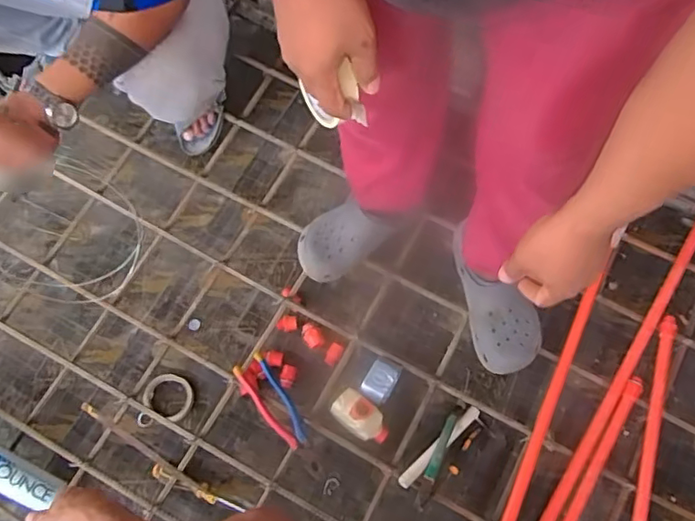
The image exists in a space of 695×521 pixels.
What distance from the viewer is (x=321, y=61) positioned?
1.747ft

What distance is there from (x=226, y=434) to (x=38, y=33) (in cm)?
85.0

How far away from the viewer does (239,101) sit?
1.261 metres

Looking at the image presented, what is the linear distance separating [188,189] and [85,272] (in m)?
0.277

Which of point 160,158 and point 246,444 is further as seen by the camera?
point 160,158

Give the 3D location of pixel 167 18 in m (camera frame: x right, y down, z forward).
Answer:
(-0.255, -0.340, 0.812)

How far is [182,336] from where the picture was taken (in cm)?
110.2

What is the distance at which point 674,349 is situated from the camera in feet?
3.416

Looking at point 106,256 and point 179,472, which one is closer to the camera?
point 179,472

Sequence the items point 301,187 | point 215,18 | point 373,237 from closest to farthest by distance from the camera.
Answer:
point 215,18 < point 373,237 < point 301,187

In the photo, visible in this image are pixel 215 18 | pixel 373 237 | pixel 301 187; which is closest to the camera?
pixel 215 18

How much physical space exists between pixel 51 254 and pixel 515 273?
0.952 meters

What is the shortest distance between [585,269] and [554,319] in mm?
648

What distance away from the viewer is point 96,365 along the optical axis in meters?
1.111

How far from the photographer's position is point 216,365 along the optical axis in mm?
1078

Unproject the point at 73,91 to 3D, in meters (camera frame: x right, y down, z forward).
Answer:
(-0.372, -0.227, 0.768)

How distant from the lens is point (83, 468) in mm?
989

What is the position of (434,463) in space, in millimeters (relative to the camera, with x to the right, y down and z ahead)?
(152, 360, 969)

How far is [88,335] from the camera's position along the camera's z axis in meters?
1.091

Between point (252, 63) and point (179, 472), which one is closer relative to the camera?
point (179, 472)

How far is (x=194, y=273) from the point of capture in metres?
1.177

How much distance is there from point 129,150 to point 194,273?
311mm

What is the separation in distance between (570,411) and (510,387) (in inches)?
4.75
